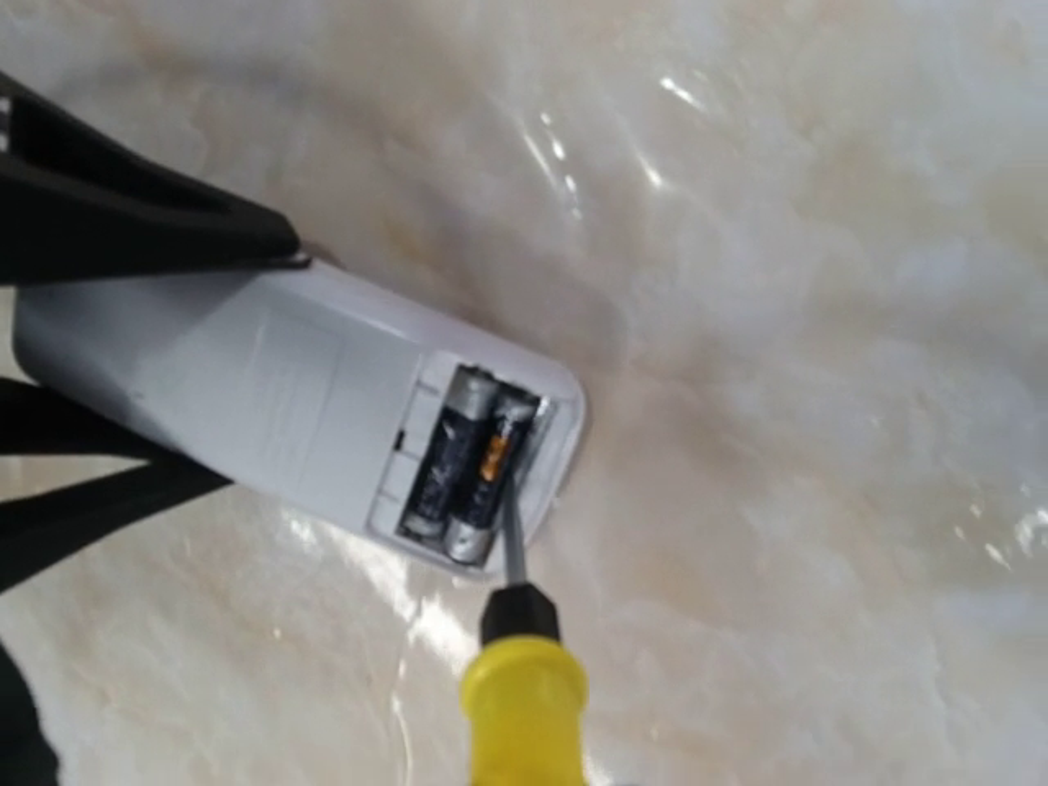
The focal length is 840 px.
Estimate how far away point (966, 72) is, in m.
0.169
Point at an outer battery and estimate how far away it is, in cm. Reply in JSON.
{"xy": [460, 433], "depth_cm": 17.1}
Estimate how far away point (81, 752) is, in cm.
23.7
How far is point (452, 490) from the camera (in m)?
0.177
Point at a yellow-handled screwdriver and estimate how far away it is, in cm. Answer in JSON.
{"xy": [526, 688], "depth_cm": 10.9}
